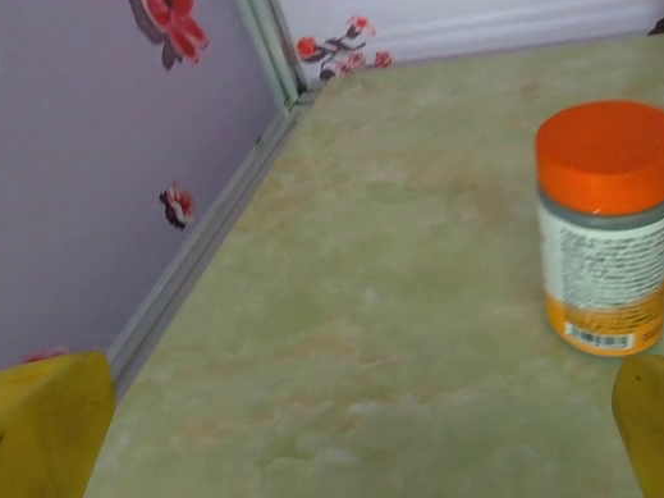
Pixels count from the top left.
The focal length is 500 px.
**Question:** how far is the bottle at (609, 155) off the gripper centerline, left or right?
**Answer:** 8.8cm right.

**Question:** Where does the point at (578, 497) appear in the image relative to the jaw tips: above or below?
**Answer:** Below.

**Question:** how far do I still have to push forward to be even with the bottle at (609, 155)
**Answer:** 9.5cm.

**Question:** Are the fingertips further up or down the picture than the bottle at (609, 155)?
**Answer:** Down.

